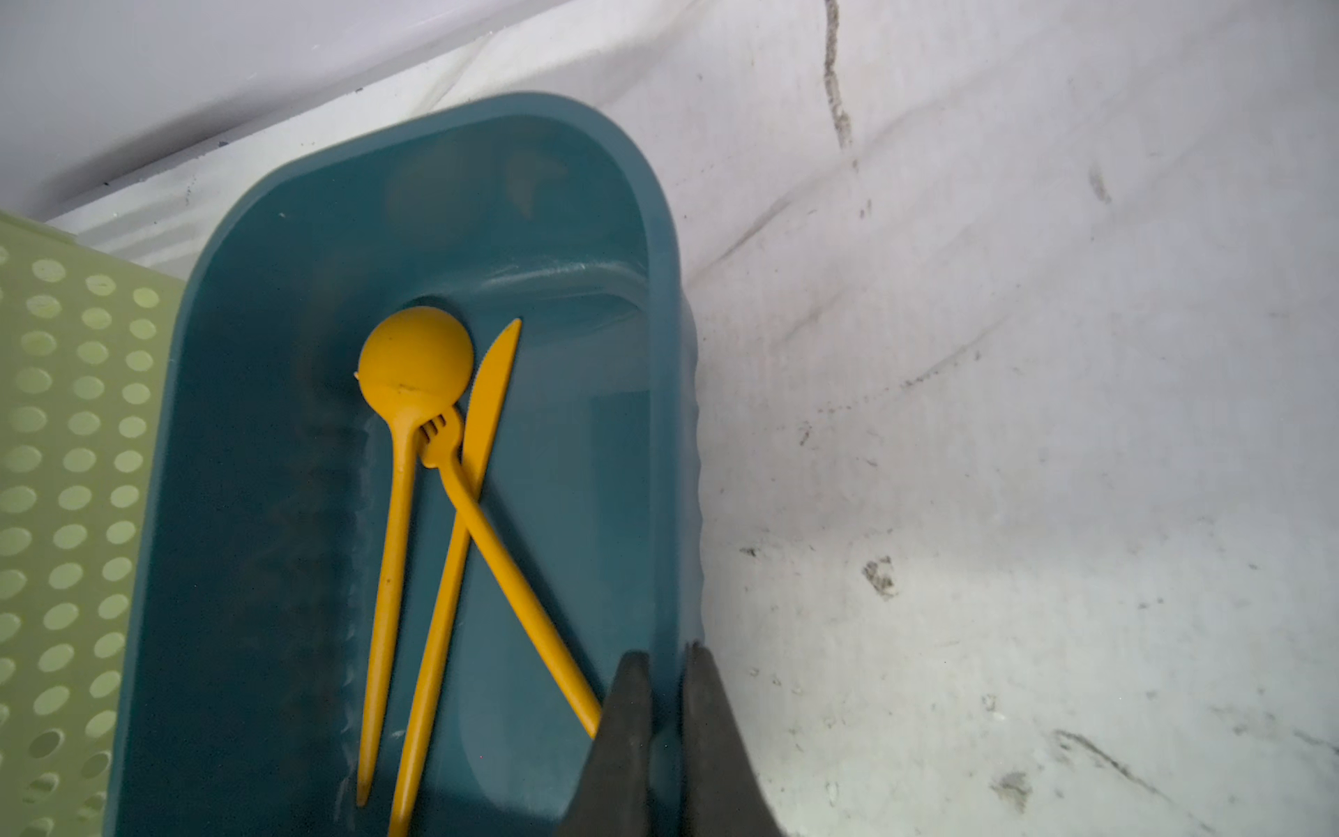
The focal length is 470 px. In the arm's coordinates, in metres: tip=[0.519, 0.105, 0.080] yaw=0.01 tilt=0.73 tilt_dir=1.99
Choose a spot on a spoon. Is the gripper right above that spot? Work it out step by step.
Spoon: pixel (417, 363)
Where the gripper would land: (716, 611)
Error right in the image: about -0.102 m
Error up in the image: about 0.079 m
Image right, in the arm's axes = (cos(yaw), sin(yaw)) = (cos(0.01), sin(0.01)) = (1.000, 0.010)
Image up, in the arm's axes = (-sin(yaw), cos(yaw)) = (-0.010, 1.000)
Move = error right * image right + error up * image up = -0.102 * (1.000, 0.010) + 0.079 * (-0.010, 1.000) = (-0.103, 0.078) m
New position = tip + move = (0.519, 0.105) + (-0.103, 0.078) = (0.416, 0.183) m
Length of the move = sqrt((-0.103)^2 + 0.078^2) = 0.129 m
Lined up (within 0.02 m)? 0.129 >= 0.02, so no
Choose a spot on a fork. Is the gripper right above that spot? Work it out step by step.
Fork: pixel (517, 579)
Where the gripper would land: (716, 611)
Error right in the image: about -0.064 m
Error up in the image: about 0.009 m
Image right, in the arm's axes = (cos(yaw), sin(yaw)) = (cos(0.01), sin(0.01)) = (1.000, 0.010)
Image up, in the arm's axes = (-sin(yaw), cos(yaw)) = (-0.010, 1.000)
Move = error right * image right + error up * image up = -0.064 * (1.000, 0.010) + 0.009 * (-0.010, 1.000) = (-0.064, 0.008) m
New position = tip + move = (0.519, 0.105) + (-0.064, 0.008) = (0.455, 0.113) m
Length of the move = sqrt((-0.064)^2 + 0.008^2) = 0.064 m
Lined up (within 0.02 m)? 0.064 >= 0.02, so no
